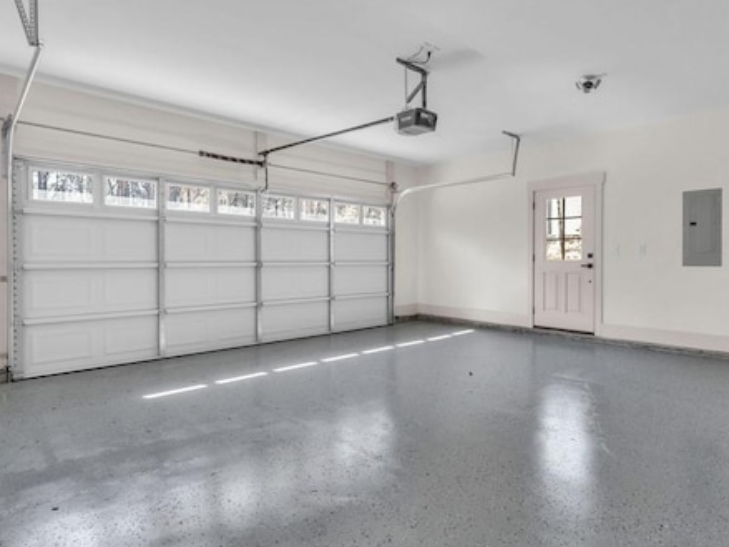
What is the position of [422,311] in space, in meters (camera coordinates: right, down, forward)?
(1.08, 0.68, 8.46)

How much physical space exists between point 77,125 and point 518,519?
529cm

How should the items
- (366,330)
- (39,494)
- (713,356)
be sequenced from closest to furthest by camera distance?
(39,494) < (713,356) < (366,330)

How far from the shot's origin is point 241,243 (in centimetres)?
628

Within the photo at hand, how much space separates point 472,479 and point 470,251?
18.4ft

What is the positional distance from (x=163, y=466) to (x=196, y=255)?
3568 millimetres

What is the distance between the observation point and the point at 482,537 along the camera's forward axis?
1.82 m

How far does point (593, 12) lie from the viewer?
299 centimetres

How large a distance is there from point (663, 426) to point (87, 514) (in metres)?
3.20

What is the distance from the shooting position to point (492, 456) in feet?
8.43

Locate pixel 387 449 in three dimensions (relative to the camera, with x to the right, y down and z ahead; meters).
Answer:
(0.15, 1.01, 2.75)

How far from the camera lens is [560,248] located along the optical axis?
6371 millimetres

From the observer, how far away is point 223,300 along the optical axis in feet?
20.1

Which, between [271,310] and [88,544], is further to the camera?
[271,310]

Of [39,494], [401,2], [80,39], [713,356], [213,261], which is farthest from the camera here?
[213,261]

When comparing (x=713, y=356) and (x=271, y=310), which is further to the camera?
(x=271, y=310)

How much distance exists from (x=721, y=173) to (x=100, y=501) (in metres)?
6.01

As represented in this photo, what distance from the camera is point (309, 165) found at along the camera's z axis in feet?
22.7

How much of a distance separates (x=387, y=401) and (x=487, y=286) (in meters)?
4.17

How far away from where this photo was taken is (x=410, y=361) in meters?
5.11

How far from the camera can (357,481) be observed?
237 centimetres

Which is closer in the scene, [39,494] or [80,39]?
[39,494]

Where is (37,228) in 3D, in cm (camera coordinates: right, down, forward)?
(-303, -43, 490)
